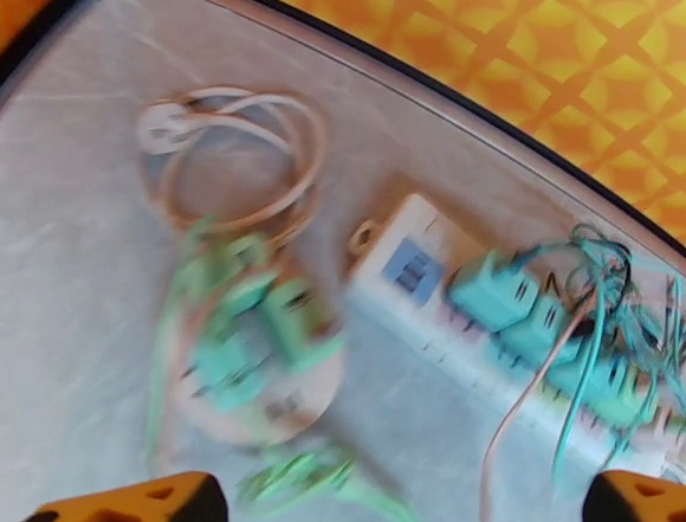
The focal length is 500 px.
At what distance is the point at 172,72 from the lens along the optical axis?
0.337m

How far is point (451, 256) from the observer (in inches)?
12.56

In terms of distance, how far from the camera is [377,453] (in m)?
0.296

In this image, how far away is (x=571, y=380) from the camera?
0.935ft

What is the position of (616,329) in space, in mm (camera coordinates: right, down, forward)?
(167, 44, 272)

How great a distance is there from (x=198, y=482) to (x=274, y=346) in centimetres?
17.2

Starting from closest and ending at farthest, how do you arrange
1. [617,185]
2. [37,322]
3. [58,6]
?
[37,322] < [58,6] < [617,185]

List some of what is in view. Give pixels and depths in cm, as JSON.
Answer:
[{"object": "strip", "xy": [412, 276], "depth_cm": 30.7}]

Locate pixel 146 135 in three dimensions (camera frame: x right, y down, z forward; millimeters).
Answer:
(-133, -81, 304)

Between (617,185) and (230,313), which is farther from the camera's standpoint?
(617,185)

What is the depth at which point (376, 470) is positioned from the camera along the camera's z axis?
29.2 cm

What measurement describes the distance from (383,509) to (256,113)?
0.283 meters

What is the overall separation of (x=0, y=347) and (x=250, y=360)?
0.175 meters

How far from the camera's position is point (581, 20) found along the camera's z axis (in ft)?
0.995

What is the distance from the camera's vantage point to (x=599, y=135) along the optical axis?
391 millimetres

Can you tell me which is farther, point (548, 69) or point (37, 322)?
point (548, 69)

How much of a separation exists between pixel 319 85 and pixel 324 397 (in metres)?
0.233

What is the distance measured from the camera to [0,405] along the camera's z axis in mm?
235
